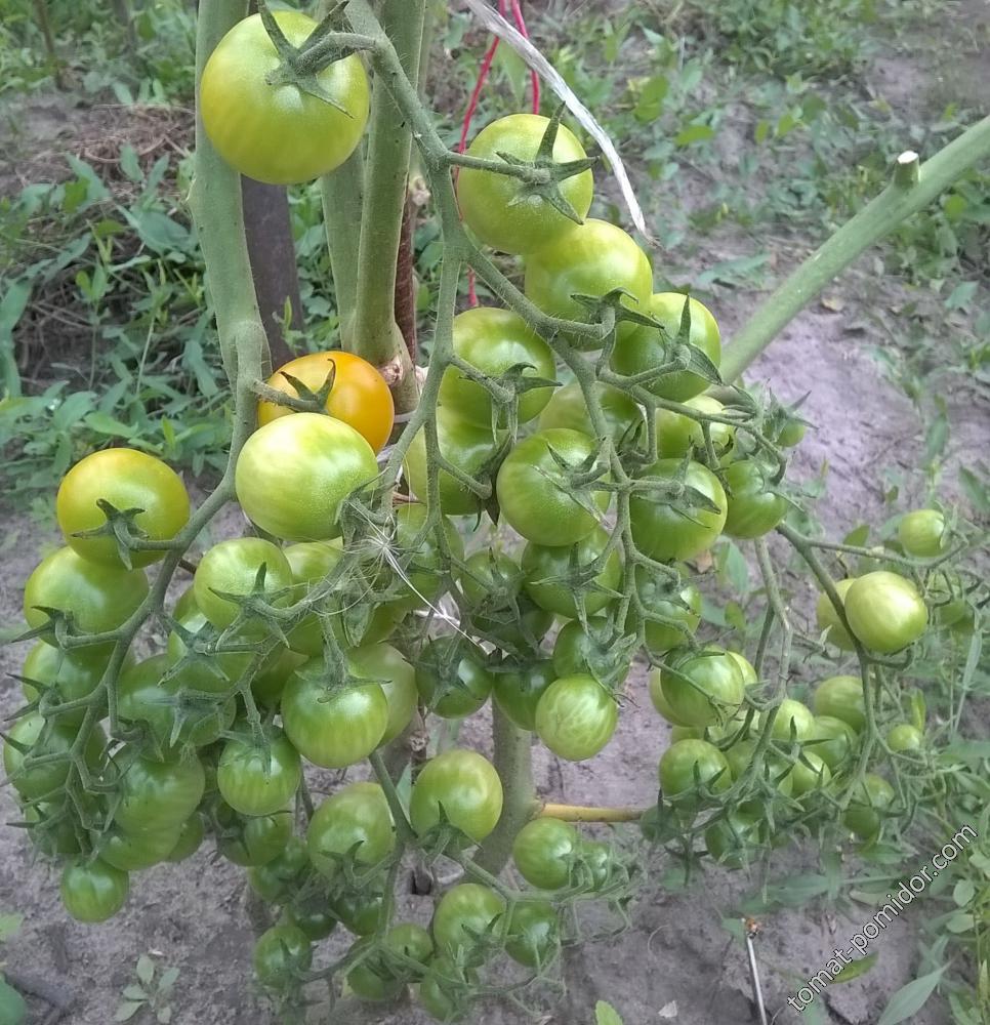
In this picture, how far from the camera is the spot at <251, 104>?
31.8 centimeters
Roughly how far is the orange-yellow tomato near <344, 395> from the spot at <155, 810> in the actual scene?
11.6 centimeters
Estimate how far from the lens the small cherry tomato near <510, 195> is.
33.6 centimeters
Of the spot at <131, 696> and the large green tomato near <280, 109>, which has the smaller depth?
the large green tomato near <280, 109>
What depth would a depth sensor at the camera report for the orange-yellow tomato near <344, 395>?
36.3 centimeters
